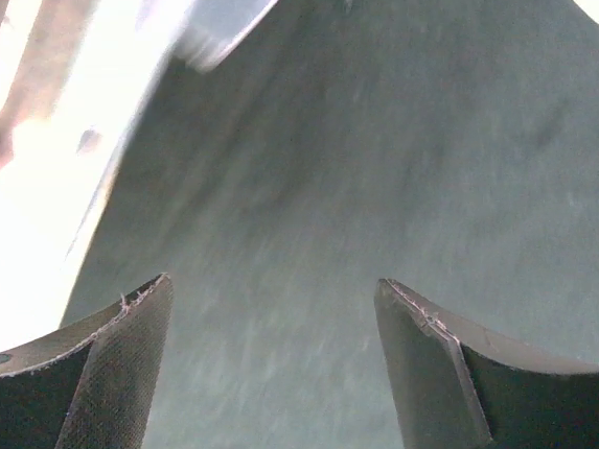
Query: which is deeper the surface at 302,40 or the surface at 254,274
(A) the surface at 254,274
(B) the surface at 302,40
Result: (A) the surface at 254,274
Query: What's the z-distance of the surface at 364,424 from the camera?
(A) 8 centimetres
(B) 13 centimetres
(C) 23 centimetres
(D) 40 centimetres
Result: (C) 23 centimetres
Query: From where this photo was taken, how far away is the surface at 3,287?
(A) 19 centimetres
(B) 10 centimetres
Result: (A) 19 centimetres
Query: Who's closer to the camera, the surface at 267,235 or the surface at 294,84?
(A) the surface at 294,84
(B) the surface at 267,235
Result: (A) the surface at 294,84
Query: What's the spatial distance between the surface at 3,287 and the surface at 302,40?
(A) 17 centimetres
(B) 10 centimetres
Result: (A) 17 centimetres
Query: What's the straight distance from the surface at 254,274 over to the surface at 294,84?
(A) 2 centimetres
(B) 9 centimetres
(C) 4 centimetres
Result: (B) 9 centimetres
